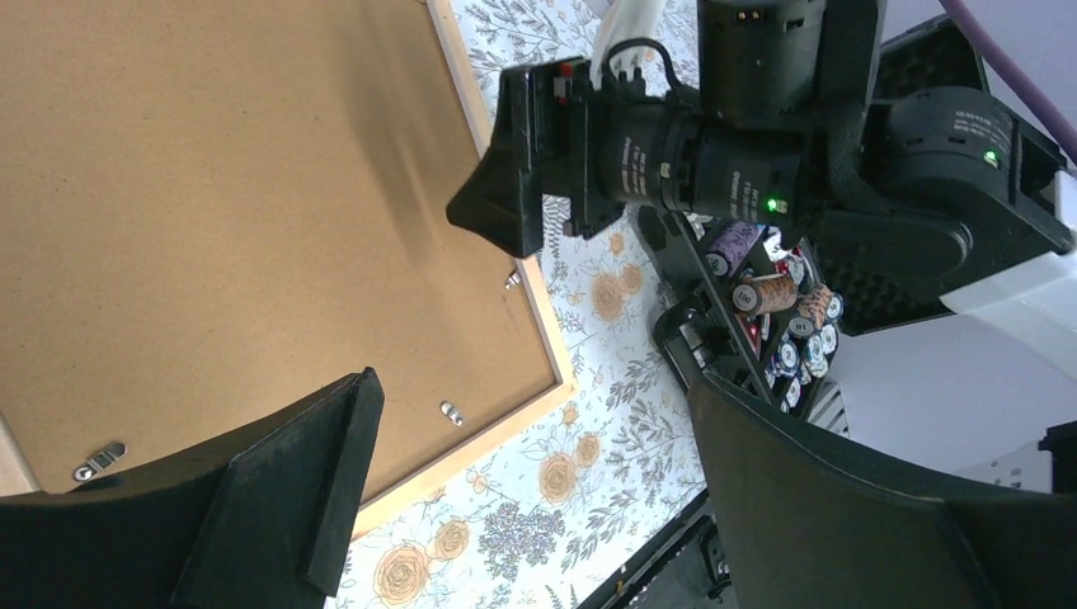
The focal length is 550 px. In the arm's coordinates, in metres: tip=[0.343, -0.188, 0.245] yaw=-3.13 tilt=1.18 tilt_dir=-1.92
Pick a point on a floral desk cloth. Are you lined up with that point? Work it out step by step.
Floral desk cloth: at (521, 536)
Going straight down, the gripper lands at: (282, 392)
Gap right in the picture ≈ 0.187 m
Gap up in the picture ≈ -0.107 m
Picture right, in the arm's axes = (cos(yaw), sin(yaw)) = (cos(-3.13), sin(-3.13)) = (-1.000, -0.012)
Picture up, in the arm's axes = (-sin(yaw), cos(yaw)) = (0.012, -1.000)
Move = gap right × picture right + gap up × picture up = 0.187 × (-1.000, -0.012) + (-0.107) × (0.012, -1.000) = (-0.188, 0.105) m
Target = tip + move = (0.343, -0.188) + (-0.188, 0.105) = (0.155, -0.083) m
Length of the move = √((-0.188)² + 0.105²) = 0.215 m
Lined up (within 0.02 m)? 0.215 ≥ 0.02, so no
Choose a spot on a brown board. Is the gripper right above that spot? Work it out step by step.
Brown board: at (236, 142)
Going straight down, the gripper lands at: (282, 392)
Gap right in the picture ≈ -0.039 m
Gap up in the picture ≈ 0.144 m
Picture right, in the arm's axes = (cos(yaw), sin(yaw)) = (cos(-3.13), sin(-3.13)) = (-1.000, -0.012)
Picture up, in the arm's axes = (-sin(yaw), cos(yaw)) = (0.012, -1.000)
Move = gap right × picture right + gap up × picture up = -0.039 × (-1.000, -0.012) + 0.144 × (0.012, -1.000) = (0.041, -0.144) m
Target = tip + move = (0.343, -0.188) + (0.041, -0.144) = (0.384, -0.332) m
Length of the move = √(0.041² + (-0.144)²) = 0.150 m
Lined up (within 0.02 m)? 0.150 ≥ 0.02, so no
